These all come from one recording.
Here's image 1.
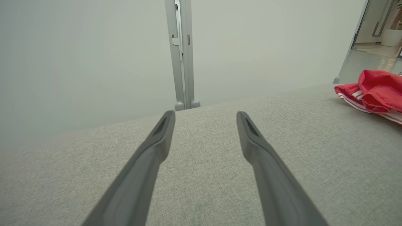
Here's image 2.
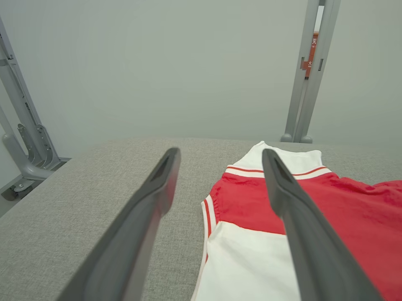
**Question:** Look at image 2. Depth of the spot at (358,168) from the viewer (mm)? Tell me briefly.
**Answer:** Around 327mm.

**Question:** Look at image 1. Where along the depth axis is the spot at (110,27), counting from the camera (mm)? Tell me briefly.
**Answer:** 463mm or so.

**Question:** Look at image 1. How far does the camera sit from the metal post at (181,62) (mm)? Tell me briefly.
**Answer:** That's 583mm.

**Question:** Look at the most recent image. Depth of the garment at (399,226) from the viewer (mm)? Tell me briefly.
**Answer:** The camera is 213mm from the garment at (399,226).

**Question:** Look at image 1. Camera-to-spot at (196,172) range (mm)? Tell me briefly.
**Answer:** Approximately 192mm.

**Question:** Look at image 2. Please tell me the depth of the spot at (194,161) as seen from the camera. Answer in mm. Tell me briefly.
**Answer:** Roughly 368mm.

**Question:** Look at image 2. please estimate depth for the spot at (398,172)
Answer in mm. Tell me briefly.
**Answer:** Depth: 313mm.

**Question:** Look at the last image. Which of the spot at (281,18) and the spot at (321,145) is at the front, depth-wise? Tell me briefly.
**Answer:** The spot at (321,145), it seems.

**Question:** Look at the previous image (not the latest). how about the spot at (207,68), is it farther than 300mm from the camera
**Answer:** yep

